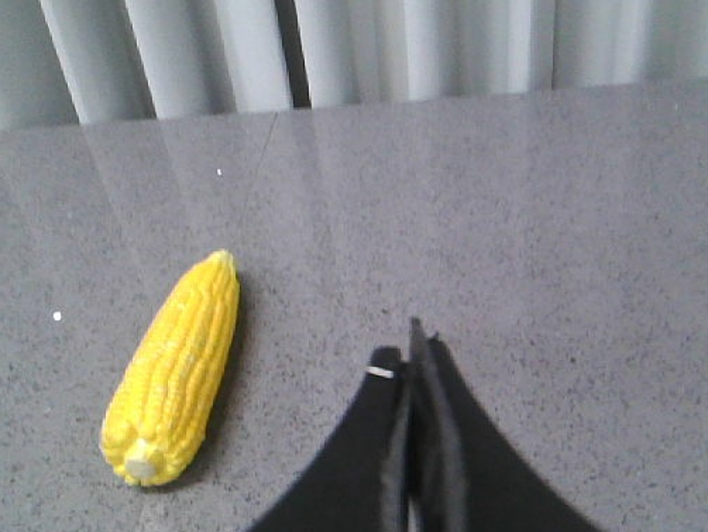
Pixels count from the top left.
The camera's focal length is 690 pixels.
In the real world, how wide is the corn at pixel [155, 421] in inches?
1.9 inches
